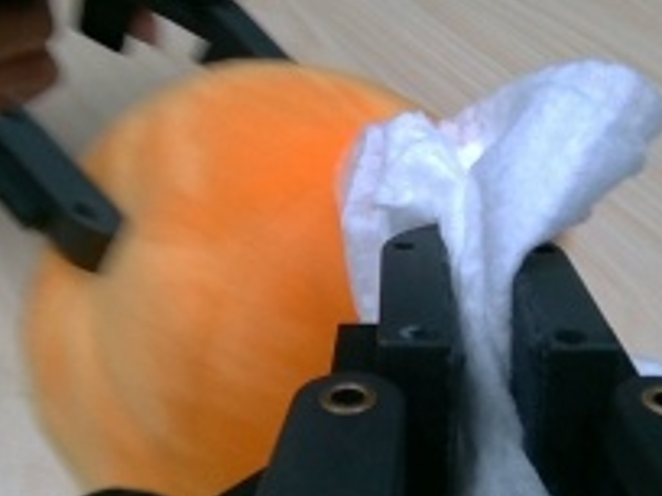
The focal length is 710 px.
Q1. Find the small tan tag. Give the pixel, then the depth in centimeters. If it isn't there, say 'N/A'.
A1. N/A

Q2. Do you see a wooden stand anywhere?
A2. No.

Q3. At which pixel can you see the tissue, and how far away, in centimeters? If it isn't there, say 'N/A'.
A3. (520, 150), 10.3 centimeters

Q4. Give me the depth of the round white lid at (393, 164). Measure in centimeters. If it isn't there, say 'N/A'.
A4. N/A

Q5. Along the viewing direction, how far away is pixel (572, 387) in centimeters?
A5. 7.3

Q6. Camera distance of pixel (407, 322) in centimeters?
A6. 7.7

